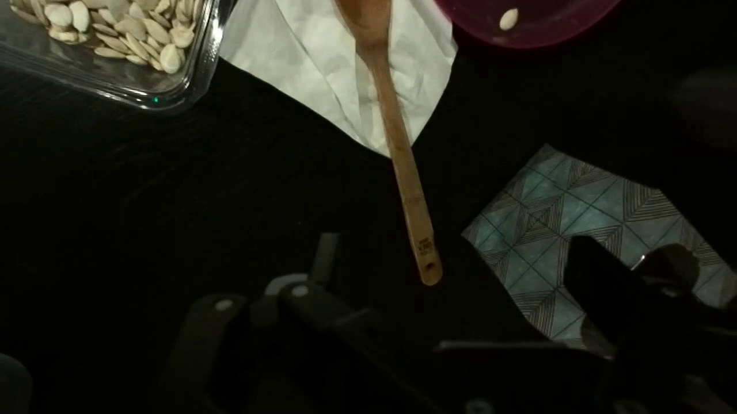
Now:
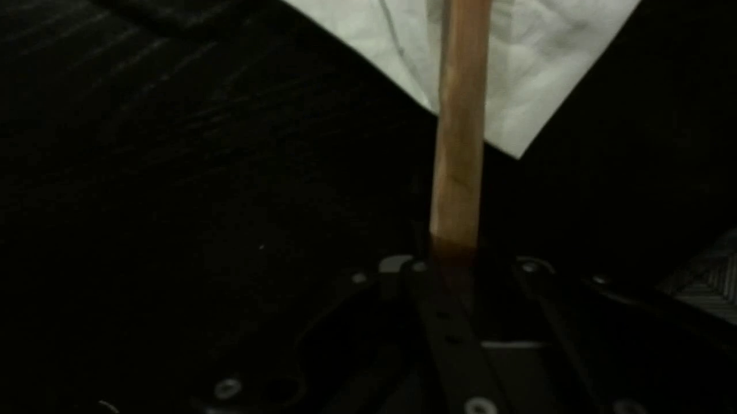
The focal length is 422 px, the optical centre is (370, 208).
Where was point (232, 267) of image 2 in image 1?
[283, 239]
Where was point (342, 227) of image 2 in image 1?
[339, 210]
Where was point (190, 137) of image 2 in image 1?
[261, 174]
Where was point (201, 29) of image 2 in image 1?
[266, 124]
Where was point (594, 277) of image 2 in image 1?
on the gripper
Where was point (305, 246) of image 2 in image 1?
[321, 222]
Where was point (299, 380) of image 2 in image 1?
on the gripper
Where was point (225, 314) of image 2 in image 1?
[280, 267]
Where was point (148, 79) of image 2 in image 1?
[240, 149]
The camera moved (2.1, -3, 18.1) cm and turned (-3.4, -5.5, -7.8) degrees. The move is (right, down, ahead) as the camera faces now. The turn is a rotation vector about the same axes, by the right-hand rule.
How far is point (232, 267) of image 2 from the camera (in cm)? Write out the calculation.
Match in image 1: (283, 239)
Lens distortion: small
With the camera's turn undone = (283, 239) rotated by (3.4, 5.5, 7.8) degrees = (323, 205)
Parallax in x = 323 - 232 = 91 px
Pixels from centre = 323 - 370 = -47 px
Depth = (focal length · move right - pixels from centre · move ahead) / parallax = (422 · 2.1 - (-47) · 18.1) / 91 = (886.2 - (-850.7)) / 91 = 1736.9 / 91 = 19.1 cm
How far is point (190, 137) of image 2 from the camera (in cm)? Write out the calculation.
Match in image 1: (261, 174)
Lens distortion: small
With the camera's turn undone = (261, 174) rotated by (3.4, 5.5, 7.8) degrees = (310, 138)
Parallax in x = 310 - 190 = 120 px
Pixels from centre = 310 - 370 = -60 px
Depth = (focal length · move right - pixels from centre · move ahead) / parallax = (422 · 2.1 - (-60) · 18.1) / 120 = (886.2 - (-1086)) / 120 = 1972.2 / 120 = 16.4 cm
